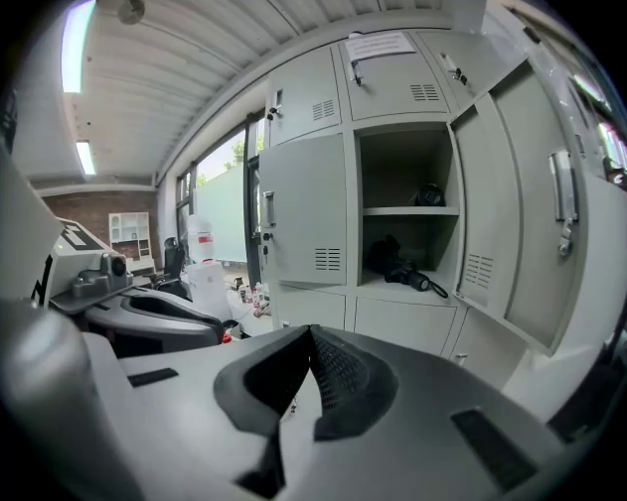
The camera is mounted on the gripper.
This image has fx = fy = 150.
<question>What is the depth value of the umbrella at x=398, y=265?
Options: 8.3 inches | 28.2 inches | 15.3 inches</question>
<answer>15.3 inches</answer>
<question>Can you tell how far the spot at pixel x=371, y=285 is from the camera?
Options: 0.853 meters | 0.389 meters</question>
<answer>0.389 meters</answer>
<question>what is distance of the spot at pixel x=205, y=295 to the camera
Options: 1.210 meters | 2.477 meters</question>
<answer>1.210 meters</answer>
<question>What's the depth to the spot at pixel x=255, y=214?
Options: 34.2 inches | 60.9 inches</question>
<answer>60.9 inches</answer>
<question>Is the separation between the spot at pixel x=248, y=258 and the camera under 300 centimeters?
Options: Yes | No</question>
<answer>Yes</answer>
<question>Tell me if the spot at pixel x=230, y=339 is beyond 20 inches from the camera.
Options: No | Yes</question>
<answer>Yes</answer>
